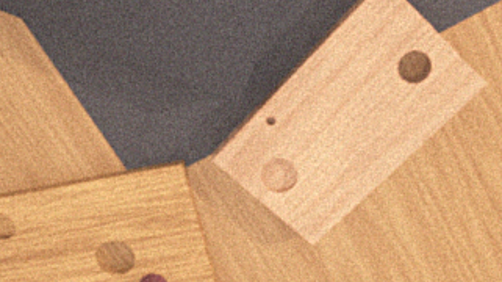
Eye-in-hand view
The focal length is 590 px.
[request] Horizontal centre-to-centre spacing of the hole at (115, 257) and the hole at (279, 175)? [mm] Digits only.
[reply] 141
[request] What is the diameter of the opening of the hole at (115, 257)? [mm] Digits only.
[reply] 30
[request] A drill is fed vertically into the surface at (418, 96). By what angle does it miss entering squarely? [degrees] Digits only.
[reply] 0
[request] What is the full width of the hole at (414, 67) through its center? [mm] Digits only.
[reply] 22
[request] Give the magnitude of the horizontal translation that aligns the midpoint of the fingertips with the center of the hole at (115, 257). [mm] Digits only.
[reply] 203
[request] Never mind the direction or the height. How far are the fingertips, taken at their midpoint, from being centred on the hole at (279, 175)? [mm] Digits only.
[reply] 81
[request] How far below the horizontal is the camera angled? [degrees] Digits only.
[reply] 70
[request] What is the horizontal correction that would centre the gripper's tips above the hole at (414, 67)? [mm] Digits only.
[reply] 72
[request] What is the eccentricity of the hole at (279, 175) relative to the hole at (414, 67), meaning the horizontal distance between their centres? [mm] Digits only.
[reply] 115
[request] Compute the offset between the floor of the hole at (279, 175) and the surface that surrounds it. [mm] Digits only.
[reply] 5
